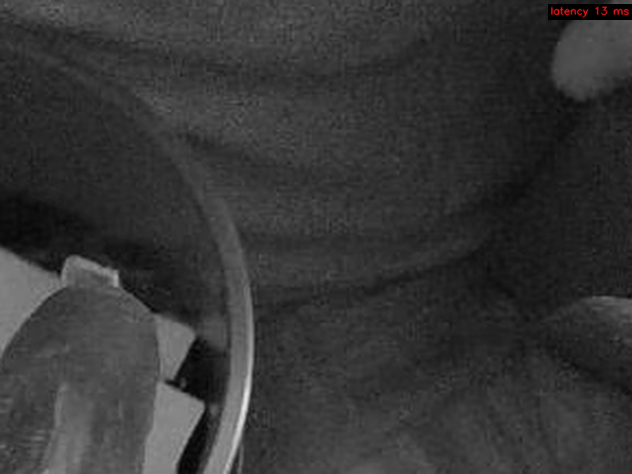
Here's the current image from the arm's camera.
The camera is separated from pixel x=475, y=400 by 25.3 inches.
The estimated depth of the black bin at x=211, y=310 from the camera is 14.5 inches.
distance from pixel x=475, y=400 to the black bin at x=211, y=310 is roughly 12.9 inches
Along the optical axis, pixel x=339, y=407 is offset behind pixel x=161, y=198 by 8.5 inches.
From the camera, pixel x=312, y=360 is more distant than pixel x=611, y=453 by 21.8 inches.
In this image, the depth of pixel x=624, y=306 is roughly 3.7 inches.
